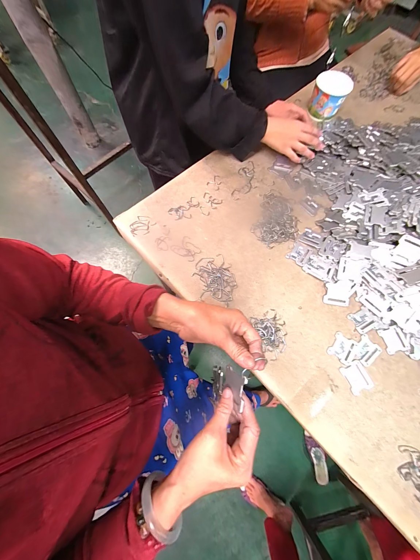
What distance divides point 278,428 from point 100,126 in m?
2.284

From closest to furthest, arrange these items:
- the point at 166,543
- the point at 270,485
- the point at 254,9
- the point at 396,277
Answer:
the point at 166,543 → the point at 396,277 → the point at 254,9 → the point at 270,485

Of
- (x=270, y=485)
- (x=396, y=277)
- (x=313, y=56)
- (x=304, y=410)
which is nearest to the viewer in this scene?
(x=304, y=410)

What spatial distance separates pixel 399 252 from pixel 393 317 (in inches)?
5.33

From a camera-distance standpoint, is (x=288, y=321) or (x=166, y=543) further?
(x=288, y=321)

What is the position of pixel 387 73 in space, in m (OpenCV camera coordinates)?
(0.595, -0.691, 0.705)

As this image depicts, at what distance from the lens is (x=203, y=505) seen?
992 millimetres

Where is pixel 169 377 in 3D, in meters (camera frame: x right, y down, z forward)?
(-0.089, 0.213, 0.461)

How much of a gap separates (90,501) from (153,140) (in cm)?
68.2

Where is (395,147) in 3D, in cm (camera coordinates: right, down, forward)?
(46.0, -32.9, 52.2)

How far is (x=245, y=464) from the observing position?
220 millimetres

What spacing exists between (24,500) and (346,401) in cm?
45.3

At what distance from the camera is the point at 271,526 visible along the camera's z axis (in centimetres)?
73.4

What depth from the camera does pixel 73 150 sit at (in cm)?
152.3

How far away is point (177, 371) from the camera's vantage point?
0.488 meters

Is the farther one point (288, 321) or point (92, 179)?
point (92, 179)

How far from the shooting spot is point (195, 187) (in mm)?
522

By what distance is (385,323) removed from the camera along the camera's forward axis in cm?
43.0

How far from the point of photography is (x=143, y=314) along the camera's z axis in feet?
0.933

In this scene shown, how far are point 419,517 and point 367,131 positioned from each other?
0.799 metres

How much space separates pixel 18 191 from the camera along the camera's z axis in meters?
1.343

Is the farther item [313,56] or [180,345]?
[313,56]

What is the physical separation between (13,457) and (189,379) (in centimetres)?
38.2
